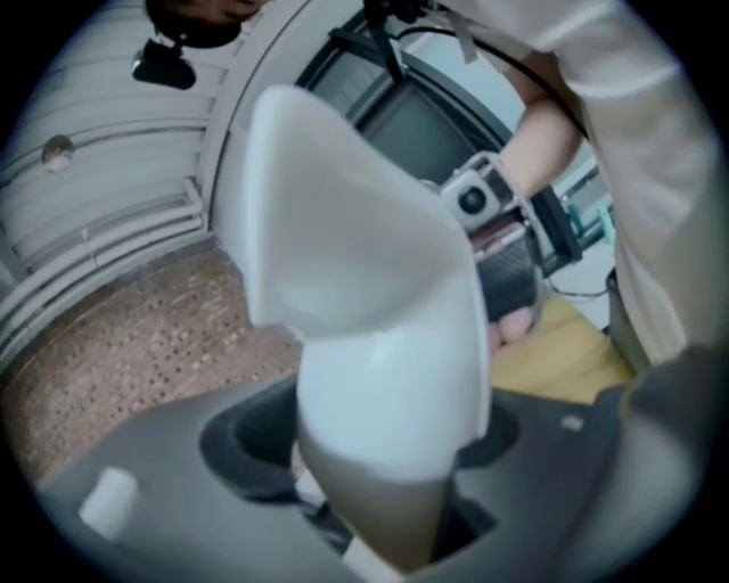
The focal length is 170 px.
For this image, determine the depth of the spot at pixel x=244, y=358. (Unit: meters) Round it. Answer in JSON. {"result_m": 1.18}
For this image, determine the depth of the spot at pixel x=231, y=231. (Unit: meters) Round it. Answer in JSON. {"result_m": 1.32}
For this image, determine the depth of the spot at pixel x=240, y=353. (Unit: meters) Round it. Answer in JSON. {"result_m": 1.18}
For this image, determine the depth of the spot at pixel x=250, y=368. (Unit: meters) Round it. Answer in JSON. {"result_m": 1.17}
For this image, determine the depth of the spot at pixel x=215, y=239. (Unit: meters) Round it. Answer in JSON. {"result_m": 1.48}
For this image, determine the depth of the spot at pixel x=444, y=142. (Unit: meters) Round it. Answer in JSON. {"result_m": 0.87}
